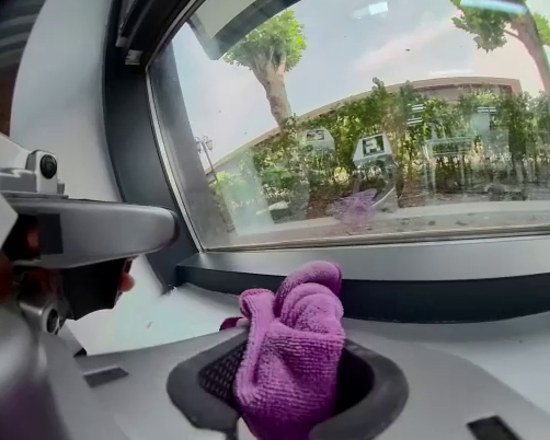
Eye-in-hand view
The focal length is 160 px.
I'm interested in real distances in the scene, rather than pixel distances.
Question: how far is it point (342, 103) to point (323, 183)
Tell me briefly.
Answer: Point (342, 103) and point (323, 183) sit about 104 millimetres from each other.

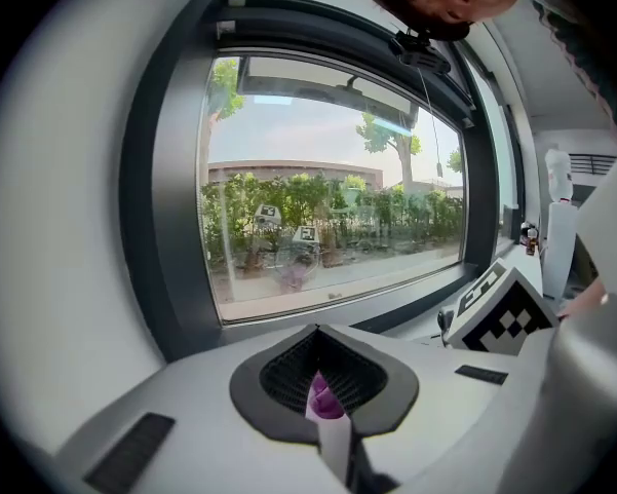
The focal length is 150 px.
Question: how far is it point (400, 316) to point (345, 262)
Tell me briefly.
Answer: Point (400, 316) and point (345, 262) sit about 174 millimetres from each other.

